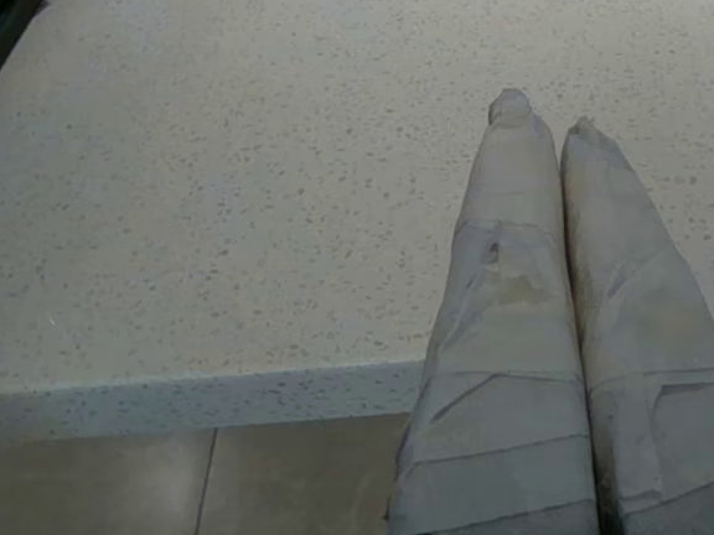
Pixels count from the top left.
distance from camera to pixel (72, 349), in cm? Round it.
Estimated at 35 centimetres.
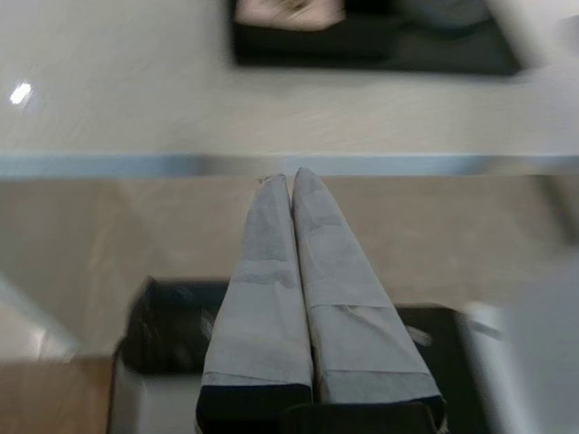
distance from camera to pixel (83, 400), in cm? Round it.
Estimated at 99 centimetres.
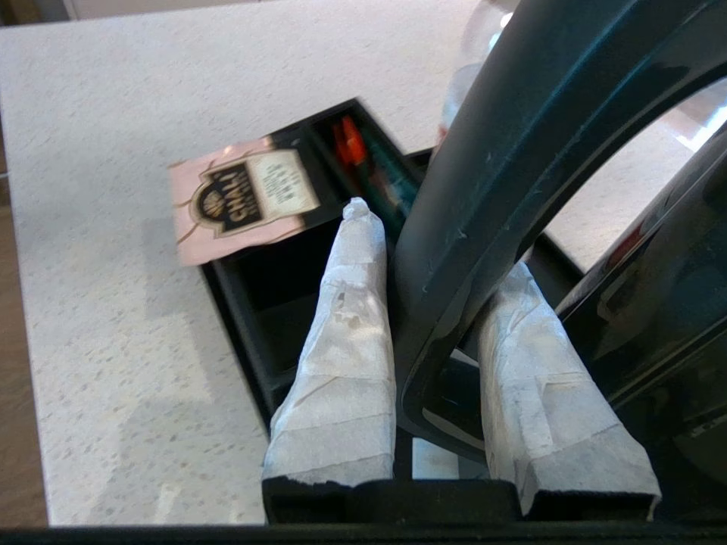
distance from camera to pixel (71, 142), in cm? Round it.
Estimated at 42 centimetres.
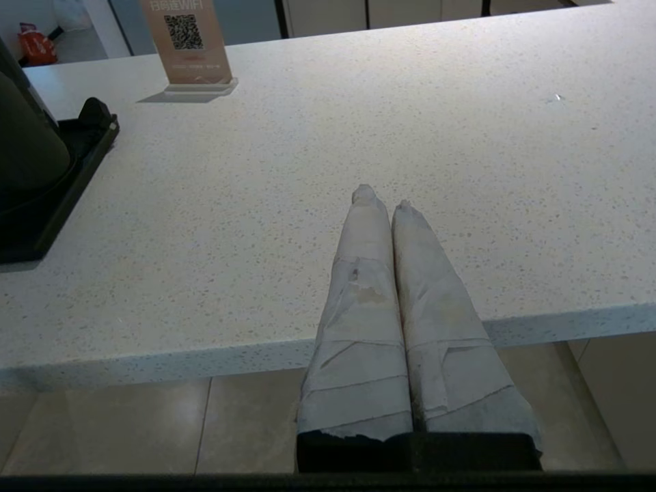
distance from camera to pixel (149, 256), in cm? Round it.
Estimated at 40 centimetres.
